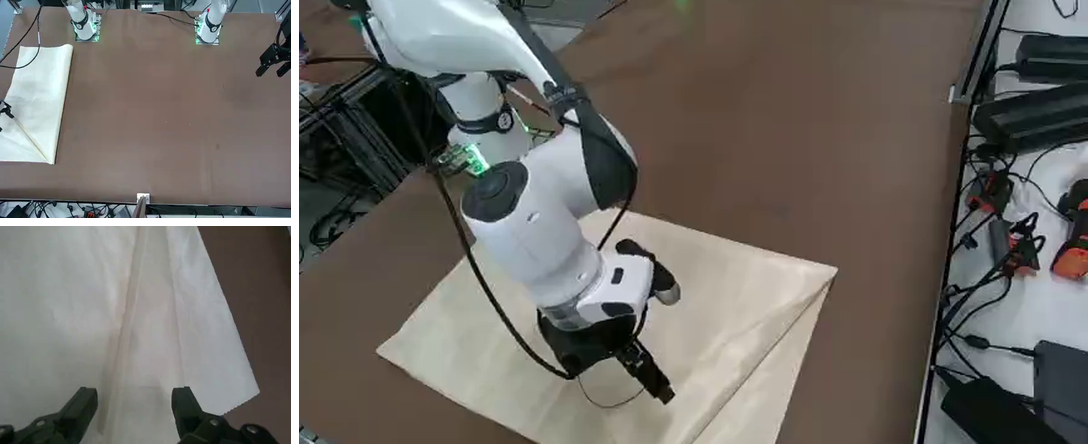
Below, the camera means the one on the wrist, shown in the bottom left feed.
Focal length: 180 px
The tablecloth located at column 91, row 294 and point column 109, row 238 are 8cm apart.
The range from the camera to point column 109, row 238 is 23cm.
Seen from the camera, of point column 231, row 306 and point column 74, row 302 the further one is point column 231, row 306.
